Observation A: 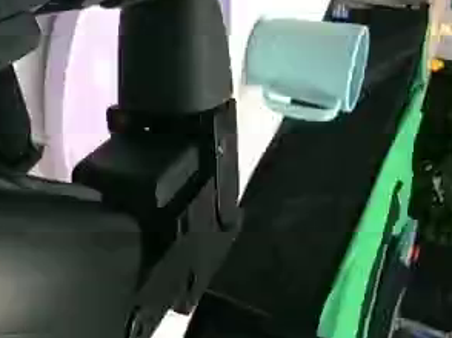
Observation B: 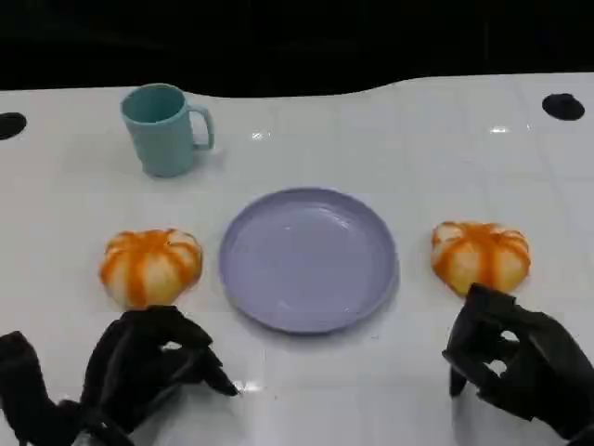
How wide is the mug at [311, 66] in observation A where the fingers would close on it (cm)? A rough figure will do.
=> 11
